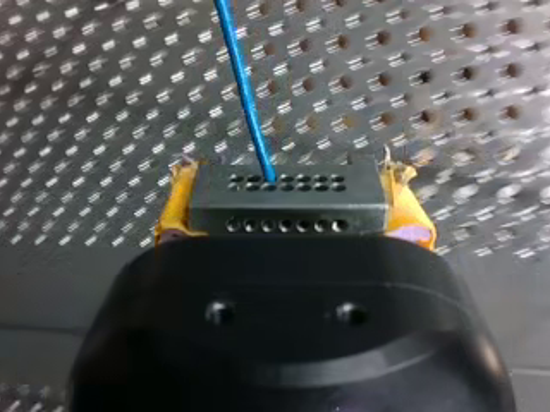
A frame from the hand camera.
Is the perforated table @ <36, 129> nearer than 20 cm to the camera or not? Reply YES or NO.
NO
pixel <427, 107> vs the dark connector @ <286, 213>, which is further away
pixel <427, 107>
In terms of depth, which comes first from the camera: pixel <222, 52> or pixel <21, 122>?
pixel <222, 52>
Say the depth of pixel <310, 59>. Measure in centimeters. Leave out the unit.
26.8
how far is the dark connector @ <286, 213> from the perforated table @ <36, 129> in real life
Measure in centimeters. Leave out the unit.
26.5
